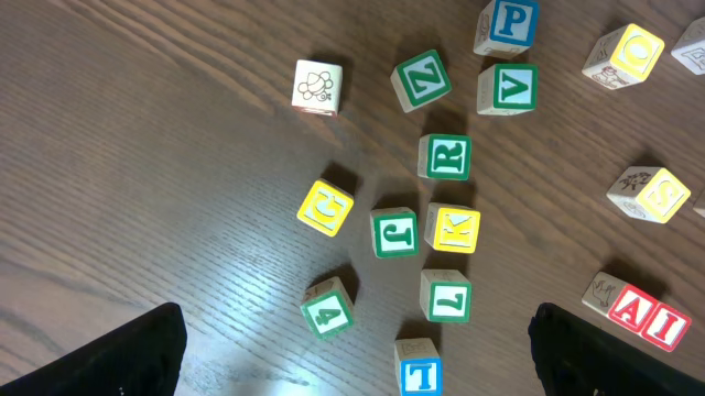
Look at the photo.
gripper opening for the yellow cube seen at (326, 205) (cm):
3.0
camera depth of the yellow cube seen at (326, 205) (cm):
24.6
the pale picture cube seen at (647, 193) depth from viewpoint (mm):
250
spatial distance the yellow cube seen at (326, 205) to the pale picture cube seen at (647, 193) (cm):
22.6
